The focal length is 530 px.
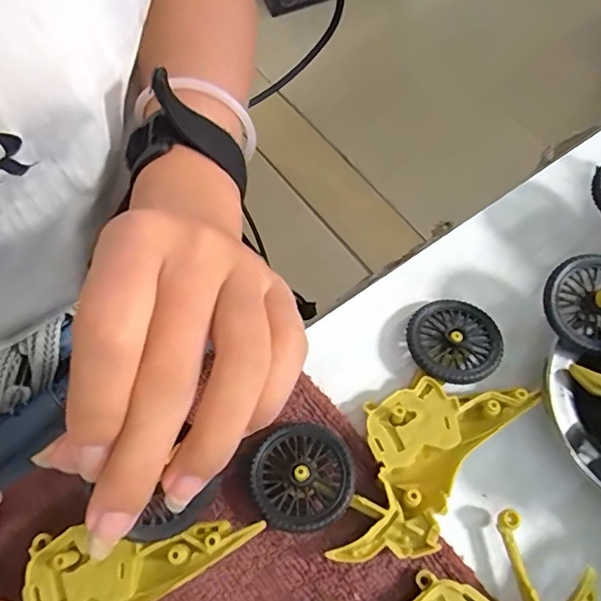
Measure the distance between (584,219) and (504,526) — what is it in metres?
0.149

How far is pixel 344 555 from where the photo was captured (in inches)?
6.97

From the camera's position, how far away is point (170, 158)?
240 millimetres

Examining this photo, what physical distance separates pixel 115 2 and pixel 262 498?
0.209 metres

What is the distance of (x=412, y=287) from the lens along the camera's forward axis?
0.240 metres

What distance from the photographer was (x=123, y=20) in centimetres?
23.2

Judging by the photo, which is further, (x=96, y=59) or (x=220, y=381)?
(x=96, y=59)

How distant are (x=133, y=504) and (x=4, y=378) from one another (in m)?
0.230

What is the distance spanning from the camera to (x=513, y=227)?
254 mm

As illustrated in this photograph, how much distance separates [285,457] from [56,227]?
0.177 metres

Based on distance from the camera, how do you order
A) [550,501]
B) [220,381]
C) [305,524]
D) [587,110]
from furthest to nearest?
[587,110]
[550,501]
[305,524]
[220,381]

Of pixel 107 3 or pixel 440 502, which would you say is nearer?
pixel 440 502

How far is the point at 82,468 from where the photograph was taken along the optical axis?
0.480 ft

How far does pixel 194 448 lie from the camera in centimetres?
14.6

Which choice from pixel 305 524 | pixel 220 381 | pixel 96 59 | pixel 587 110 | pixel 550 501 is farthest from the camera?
pixel 587 110

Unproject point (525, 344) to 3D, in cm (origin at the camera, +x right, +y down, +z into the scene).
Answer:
(9.7, 1.9, 22.5)

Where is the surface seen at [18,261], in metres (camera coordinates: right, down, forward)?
(-0.152, -0.021, 0.283)

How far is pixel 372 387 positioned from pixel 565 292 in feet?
0.278

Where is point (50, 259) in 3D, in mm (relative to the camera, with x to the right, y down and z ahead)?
(-137, -23, 288)

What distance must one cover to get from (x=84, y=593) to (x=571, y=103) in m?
1.717

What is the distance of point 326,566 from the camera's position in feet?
0.609

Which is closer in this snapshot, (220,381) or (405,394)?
(220,381)

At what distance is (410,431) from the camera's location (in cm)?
20.0
